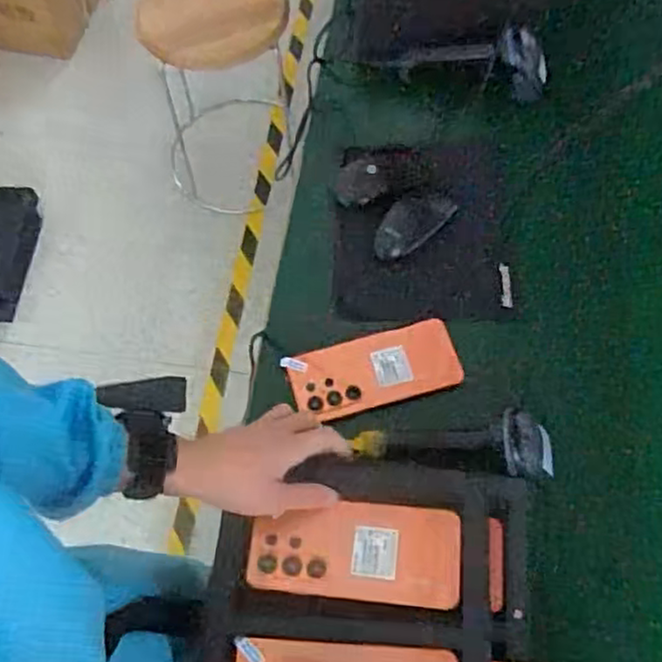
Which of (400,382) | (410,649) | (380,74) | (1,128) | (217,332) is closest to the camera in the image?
(410,649)

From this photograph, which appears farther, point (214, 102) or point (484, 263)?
point (214, 102)

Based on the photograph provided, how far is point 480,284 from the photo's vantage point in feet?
2.459

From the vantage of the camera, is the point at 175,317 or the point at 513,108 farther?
the point at 175,317

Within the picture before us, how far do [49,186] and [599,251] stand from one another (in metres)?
1.355

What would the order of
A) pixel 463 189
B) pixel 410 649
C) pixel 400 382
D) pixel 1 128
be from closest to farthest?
pixel 410 649 < pixel 400 382 < pixel 463 189 < pixel 1 128

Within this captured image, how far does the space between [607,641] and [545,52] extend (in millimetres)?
636

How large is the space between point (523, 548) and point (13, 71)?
6.009ft

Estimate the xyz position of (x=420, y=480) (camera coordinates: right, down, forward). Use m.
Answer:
(0.079, 0.132, 0.616)

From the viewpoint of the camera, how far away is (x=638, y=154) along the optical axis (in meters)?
0.765

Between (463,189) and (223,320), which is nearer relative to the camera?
(463,189)

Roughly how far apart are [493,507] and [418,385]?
148mm

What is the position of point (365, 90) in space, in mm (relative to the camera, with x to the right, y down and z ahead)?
(43, -302, 887)

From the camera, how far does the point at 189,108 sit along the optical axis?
5.682 ft

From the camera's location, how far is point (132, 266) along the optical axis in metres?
1.627

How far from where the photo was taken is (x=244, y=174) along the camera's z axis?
64.53 inches

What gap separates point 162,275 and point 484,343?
1.053 meters

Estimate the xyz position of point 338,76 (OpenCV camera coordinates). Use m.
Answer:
(0.009, -0.321, 0.891)

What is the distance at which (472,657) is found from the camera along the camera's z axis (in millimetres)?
537

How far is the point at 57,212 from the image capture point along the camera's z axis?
166.3 centimetres

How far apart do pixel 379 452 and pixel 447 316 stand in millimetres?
179

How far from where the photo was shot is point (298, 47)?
5.966ft

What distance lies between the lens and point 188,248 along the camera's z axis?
5.288 ft
